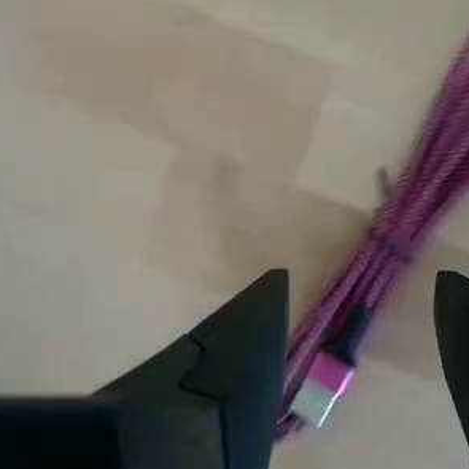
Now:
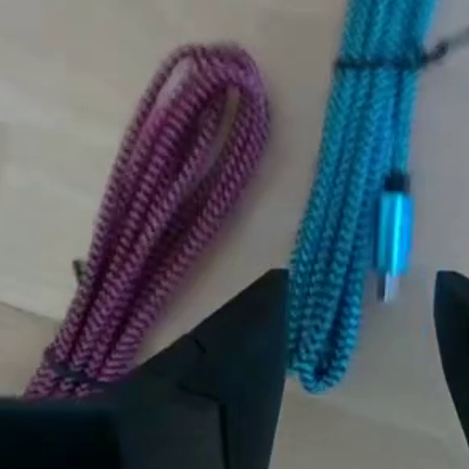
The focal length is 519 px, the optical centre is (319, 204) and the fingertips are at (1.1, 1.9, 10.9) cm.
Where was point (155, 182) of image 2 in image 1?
[464, 118]
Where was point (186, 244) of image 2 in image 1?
out of view
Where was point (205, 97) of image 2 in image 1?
out of view
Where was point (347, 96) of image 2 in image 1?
out of view
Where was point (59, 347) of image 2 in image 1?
[378, 228]
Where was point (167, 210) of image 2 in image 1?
out of view
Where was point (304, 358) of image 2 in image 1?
out of view
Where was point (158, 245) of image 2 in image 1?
[459, 164]
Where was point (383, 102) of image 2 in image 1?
out of view
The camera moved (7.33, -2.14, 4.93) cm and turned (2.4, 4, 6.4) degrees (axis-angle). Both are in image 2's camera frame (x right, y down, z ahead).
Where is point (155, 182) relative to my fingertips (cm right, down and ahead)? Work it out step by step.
Match in image 1: (464, 118)
Lens distortion: small
Without the rotation = (464, 118) rotated by (-2.4, -4, -6.4) degrees = (416, 128)
Disparity in x = 416 - 155 = 261 px
Pixels from centre = 416 - 319 = 97 px
Depth = (focal length × move right - pixels from centre × move ahead) / disparity = (519 × 7.33 - 97 × 4.93) / 261 = (3804.27 - 478.21) / 261 = 3326.06 / 261 = 12.7 cm
Right of the camera = (x - centre x) × depth / focal length = (155 - 319) × 12.7 / 519 = -4.0 cm
Down from the camera = (y - centre y) × depth / focal length = (182 - 204) × 12.7 / 519 = -0.5 cm
From the fingertips = (right, down, depth) - fingertips = (-4.0, -0.5, 12.7) - (1.1, 1.9, 10.9) = (-5.1, -2.4, 1.8) cm
Between the fingers? no
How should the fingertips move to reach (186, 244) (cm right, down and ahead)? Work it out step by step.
Match in image 1: out of view, so can't triangulate
Depth by eye ≈ 13.1 cm
Right of the camera = (x - centre x) × depth / focal length = (186 - 319) × 13.1 / 519 = -3.4 cm
Down from the camera = (y - centre y) × depth / focal length = (244 - 204) × 13.1 / 519 = 1.0 cm
From the fingertips = (right, down, depth) - fingertips = (-3.4, 1.0, 13.1) - (1.1, 1.9, 10.9) = (-4.5, -0.9, 2.2) cm
Between the fingers? no
